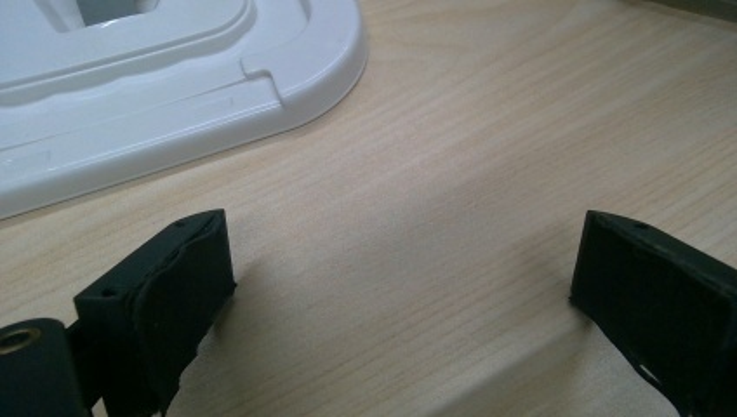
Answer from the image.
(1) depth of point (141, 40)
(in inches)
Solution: 5.0 inches.
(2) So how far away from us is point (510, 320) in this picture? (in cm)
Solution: 9.5 centimetres.
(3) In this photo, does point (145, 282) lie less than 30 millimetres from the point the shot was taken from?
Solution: No.
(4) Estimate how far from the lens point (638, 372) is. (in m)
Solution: 0.083 metres.
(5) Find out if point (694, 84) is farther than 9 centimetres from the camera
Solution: Yes.
